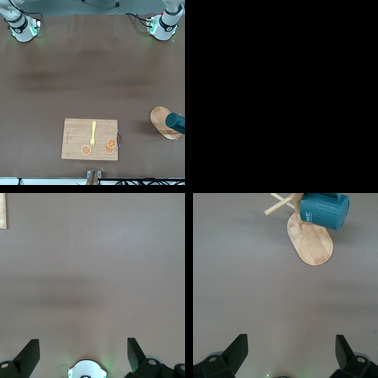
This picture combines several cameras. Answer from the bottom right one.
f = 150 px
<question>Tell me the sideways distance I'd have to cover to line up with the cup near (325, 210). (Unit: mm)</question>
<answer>64 millimetres right or so.</answer>
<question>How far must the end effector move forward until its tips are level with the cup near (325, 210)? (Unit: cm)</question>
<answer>About 18.9 centimetres along the axis.</answer>
